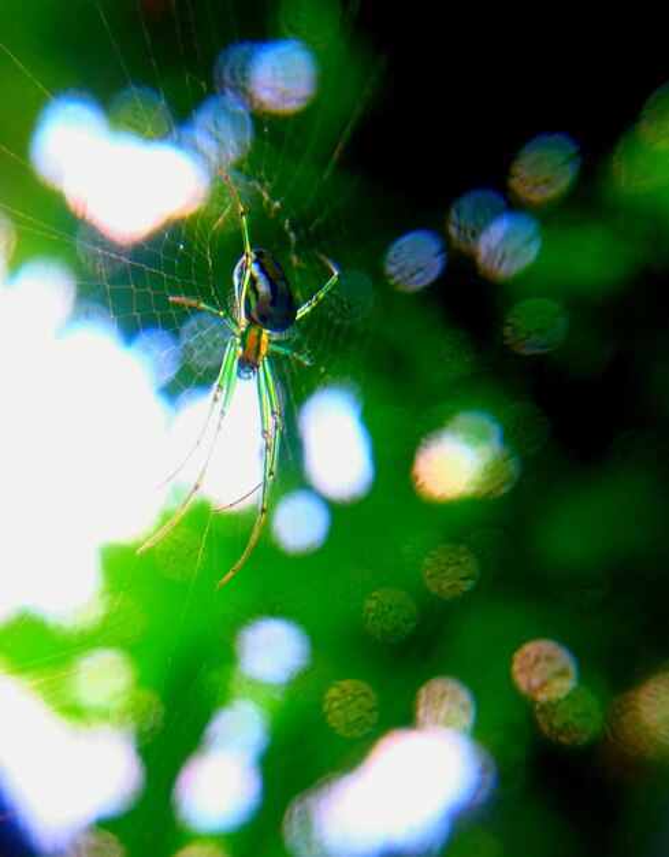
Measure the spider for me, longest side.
Around 2 cm, longest side.

